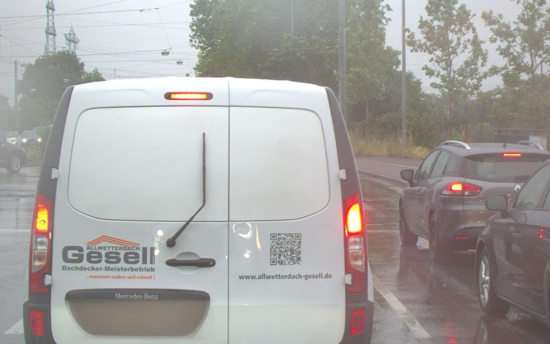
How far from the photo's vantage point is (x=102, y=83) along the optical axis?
19.0ft

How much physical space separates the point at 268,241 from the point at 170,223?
1.55ft

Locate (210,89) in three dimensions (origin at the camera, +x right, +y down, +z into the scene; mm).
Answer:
(-310, -396, 5873)

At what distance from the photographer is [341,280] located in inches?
229

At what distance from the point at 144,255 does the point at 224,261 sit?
1.25 ft

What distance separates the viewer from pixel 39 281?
5.78 meters

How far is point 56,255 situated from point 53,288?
0.52 feet

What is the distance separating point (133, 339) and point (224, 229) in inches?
26.4

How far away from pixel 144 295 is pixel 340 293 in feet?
3.08

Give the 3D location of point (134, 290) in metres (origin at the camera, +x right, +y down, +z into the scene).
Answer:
(-0.66, 0.56, 5.76)

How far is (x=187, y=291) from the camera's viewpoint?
18.9 feet

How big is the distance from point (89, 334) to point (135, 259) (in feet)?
1.33

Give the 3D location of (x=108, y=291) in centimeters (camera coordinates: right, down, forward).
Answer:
(-79, 56, 577)

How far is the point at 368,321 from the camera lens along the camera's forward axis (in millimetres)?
5845

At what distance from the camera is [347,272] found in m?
5.84

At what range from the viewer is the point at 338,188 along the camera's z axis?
5.85 m

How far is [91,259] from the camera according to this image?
5787 mm

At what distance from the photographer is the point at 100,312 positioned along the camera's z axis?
228 inches
